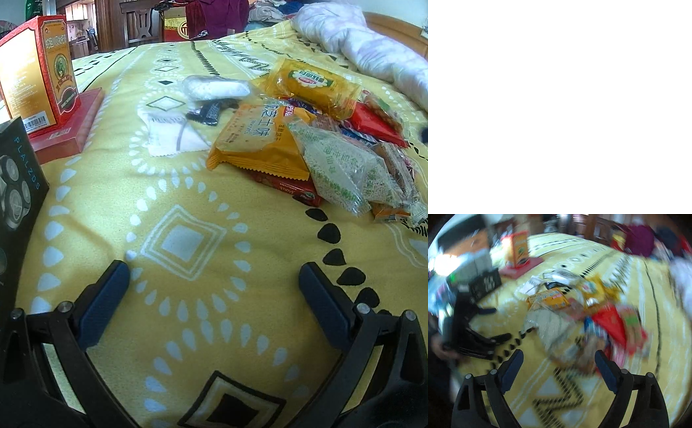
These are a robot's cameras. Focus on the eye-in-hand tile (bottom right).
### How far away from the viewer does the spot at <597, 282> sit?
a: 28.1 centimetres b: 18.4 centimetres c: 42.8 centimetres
b: 18.4 centimetres

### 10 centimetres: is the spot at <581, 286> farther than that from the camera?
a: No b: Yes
b: Yes

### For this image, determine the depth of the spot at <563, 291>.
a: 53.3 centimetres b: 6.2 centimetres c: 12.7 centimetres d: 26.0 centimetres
d: 26.0 centimetres

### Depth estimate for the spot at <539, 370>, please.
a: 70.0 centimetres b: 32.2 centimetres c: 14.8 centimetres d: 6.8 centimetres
c: 14.8 centimetres

